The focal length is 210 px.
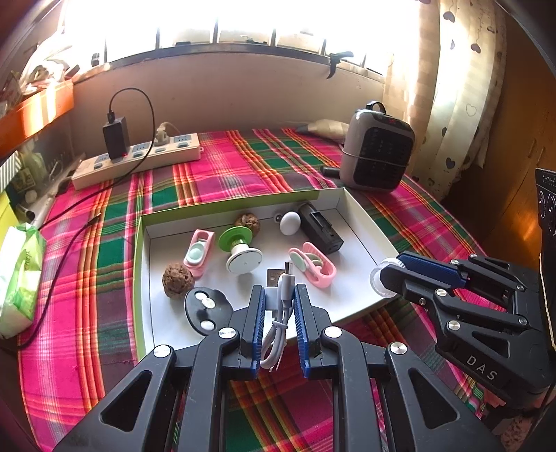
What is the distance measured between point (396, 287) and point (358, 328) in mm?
67

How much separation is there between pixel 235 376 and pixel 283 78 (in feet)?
1.865

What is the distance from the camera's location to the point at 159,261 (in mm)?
187

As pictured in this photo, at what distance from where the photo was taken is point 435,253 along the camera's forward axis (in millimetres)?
254

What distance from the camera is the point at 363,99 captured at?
51.3 cm

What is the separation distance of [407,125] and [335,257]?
240 millimetres

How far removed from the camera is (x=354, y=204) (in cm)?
24.3

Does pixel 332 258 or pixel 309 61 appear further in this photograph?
pixel 309 61

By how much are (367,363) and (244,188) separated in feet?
0.857

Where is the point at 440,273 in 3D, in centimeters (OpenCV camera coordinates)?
(11.5, 2.5, 11.8)

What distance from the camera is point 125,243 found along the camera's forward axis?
0.641 ft

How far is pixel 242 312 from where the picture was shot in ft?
0.310

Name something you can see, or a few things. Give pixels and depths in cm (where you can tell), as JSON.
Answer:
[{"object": "white tray", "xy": [360, 232], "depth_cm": 24.1}, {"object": "coiled white USB cable", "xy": [283, 296]}, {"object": "white egg", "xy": [290, 222], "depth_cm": 22.1}]

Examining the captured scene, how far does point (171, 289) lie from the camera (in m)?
0.149

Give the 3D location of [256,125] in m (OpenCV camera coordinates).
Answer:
(-0.054, -0.285, 0.496)

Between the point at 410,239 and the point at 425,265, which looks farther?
the point at 410,239

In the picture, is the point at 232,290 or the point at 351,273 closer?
the point at 232,290

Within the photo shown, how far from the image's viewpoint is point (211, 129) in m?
0.461
